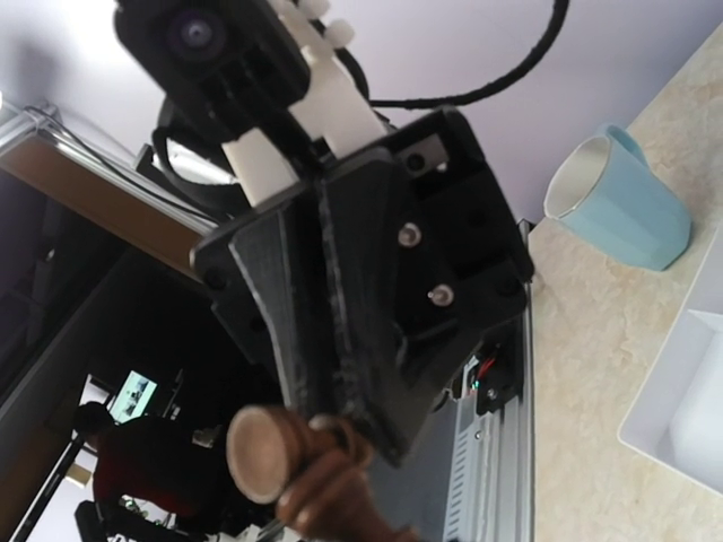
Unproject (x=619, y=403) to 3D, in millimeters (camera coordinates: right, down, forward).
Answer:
(212, 106, 433)

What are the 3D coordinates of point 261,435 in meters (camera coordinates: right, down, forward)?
(-0.015, 0.027, 0.091)

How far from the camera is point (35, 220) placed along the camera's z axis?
2981 mm

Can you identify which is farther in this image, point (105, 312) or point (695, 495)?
point (105, 312)

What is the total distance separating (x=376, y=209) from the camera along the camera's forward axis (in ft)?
0.472

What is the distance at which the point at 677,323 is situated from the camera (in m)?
0.366

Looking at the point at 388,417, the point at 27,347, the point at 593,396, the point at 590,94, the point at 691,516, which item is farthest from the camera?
the point at 27,347

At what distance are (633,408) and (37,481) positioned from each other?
345.5cm

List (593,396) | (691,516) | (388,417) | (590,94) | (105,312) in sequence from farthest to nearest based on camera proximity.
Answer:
(105,312), (590,94), (593,396), (691,516), (388,417)

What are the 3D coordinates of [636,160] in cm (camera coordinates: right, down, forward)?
(22.7, -8.9, 43.5)

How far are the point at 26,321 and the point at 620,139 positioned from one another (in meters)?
3.367

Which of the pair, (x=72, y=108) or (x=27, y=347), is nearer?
(x=72, y=108)

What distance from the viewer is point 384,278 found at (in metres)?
0.132

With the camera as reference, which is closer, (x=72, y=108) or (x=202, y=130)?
(x=202, y=130)

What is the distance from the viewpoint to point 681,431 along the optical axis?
1.159 feet

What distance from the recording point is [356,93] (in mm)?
186

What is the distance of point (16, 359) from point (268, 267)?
346.4cm

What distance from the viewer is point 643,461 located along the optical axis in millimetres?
375

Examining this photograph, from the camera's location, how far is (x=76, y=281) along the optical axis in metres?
3.246

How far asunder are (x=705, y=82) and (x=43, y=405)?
3.496m

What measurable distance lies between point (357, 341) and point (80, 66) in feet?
2.864

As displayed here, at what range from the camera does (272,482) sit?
3.46 inches

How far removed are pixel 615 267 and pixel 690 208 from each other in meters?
0.098
